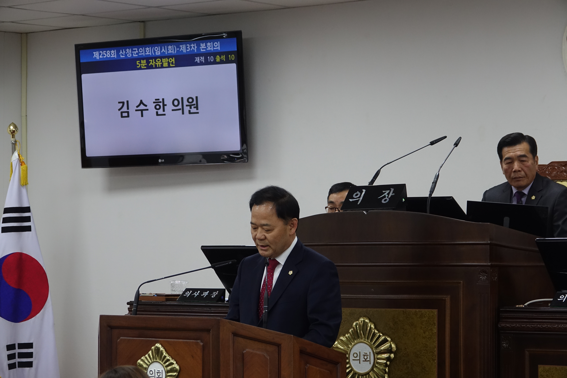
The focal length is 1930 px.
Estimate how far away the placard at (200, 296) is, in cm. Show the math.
Edge pixels: (179, 295), (225, 296)
Physical size ≈ 19.2 cm
Size in the image = √((225 - 179)² + (296 - 295)²) = 46 px
Depth = focal length × physical size / size in the image = 1930 × 19.2 / 46 = 805.6 cm
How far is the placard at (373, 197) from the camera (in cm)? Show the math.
Edge pixels: (345, 197), (407, 197)
Physical size ≈ 24.1 cm
Size in the image = 407 - 345 = 62 px
Depth = focal length × physical size / size in the image = 1930 × 24.1 / 62 = 750.2 cm
